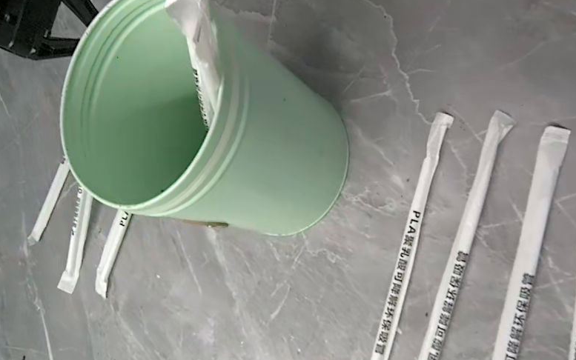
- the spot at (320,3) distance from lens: 386 mm.
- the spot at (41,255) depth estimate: 476 mm.
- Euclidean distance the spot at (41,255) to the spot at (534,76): 442 mm.
